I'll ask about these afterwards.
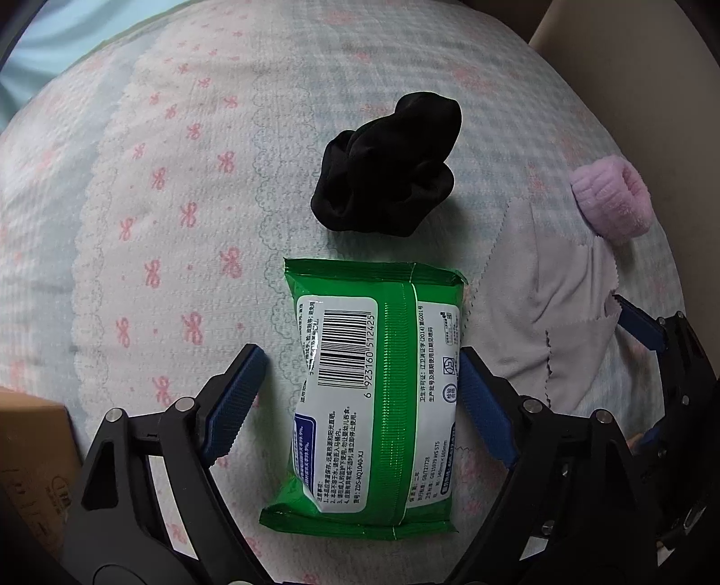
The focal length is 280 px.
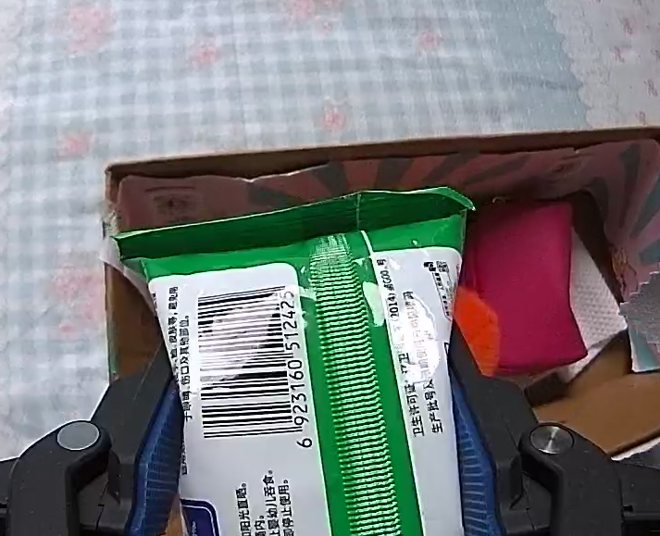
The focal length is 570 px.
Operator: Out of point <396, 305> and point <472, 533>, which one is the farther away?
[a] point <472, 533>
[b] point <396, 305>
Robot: b
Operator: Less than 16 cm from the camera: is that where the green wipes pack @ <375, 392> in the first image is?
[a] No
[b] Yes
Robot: b
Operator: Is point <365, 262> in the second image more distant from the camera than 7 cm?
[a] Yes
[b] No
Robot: a
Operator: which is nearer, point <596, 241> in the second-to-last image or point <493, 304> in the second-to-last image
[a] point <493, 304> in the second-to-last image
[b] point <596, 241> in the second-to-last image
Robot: a
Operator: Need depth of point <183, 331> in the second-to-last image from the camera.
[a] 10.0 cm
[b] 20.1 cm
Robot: a
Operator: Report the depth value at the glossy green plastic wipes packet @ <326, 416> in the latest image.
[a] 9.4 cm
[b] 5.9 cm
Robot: a
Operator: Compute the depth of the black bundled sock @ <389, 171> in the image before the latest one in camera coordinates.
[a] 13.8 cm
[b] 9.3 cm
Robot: b
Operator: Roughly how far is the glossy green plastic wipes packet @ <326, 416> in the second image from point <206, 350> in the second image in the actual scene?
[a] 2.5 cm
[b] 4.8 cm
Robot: a
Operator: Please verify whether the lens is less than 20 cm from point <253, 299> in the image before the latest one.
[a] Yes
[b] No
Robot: a
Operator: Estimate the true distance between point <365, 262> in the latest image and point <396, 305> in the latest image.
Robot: 1.0 cm
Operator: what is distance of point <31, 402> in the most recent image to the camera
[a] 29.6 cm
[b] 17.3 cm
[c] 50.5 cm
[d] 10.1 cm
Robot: a
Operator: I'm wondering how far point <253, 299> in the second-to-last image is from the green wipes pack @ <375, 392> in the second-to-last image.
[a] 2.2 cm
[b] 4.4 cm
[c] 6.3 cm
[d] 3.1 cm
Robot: c
